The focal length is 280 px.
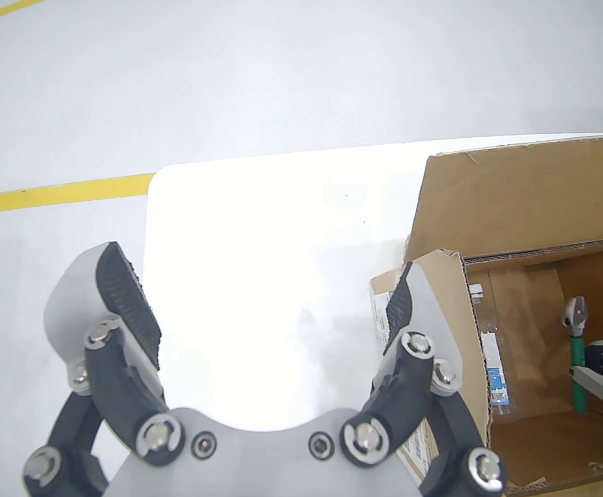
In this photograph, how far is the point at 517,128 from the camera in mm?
1240

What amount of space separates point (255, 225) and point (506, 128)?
1307 millimetres

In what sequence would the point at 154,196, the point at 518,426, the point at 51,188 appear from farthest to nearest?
the point at 51,188
the point at 154,196
the point at 518,426

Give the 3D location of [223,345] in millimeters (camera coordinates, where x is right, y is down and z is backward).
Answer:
(-128, 159, -436)

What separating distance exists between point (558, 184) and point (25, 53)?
2.404 m

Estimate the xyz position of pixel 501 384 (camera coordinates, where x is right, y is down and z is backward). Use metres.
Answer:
(0.255, 0.174, -0.364)

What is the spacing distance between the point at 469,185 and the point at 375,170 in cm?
26.7

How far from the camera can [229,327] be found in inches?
17.40

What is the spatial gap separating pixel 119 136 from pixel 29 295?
2.829 feet

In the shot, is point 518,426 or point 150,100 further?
point 150,100

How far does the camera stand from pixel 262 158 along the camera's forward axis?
504 mm

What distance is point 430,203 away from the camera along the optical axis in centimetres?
25.2

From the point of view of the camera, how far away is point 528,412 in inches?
16.23

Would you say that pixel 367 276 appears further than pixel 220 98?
No

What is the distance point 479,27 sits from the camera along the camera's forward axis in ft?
4.445

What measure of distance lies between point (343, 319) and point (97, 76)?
5.748 ft

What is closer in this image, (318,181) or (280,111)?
(318,181)

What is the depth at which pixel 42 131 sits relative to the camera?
1238mm

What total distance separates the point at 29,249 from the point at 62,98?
820 mm

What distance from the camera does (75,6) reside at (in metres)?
1.391

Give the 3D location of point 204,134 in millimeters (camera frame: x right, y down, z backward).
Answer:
(-444, -529, -1223)

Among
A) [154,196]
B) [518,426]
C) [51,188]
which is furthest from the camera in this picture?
[51,188]

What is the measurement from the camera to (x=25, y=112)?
4.126 ft
